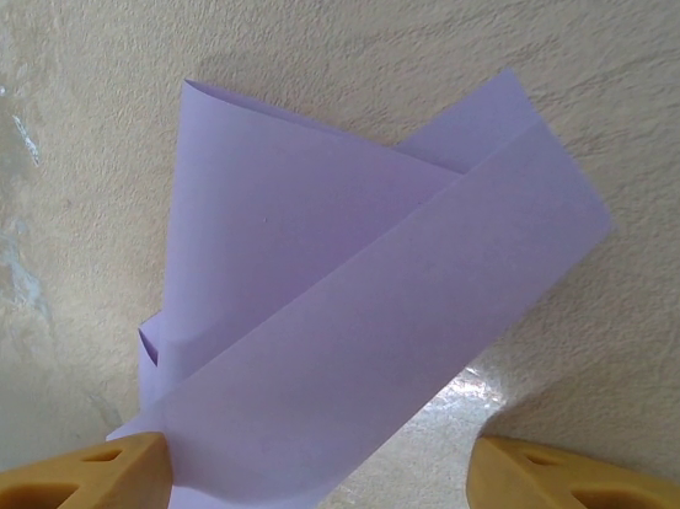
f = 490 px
(1) How should I move — left/right, up/down — so the gripper aims at the paper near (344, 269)? Use a full sentence.
Solution: Pointing the fingers straight at the paper calls for a shift of 0.1 inches right and 1.4 inches up.
(2) Ignoring left-right and up-down, how far ahead of the fingers along the tool axis is the paper? Use a full sentence.
Solution: Only counting the approach direction, the paper is forward of the fingertip plane by 0.3 inches.
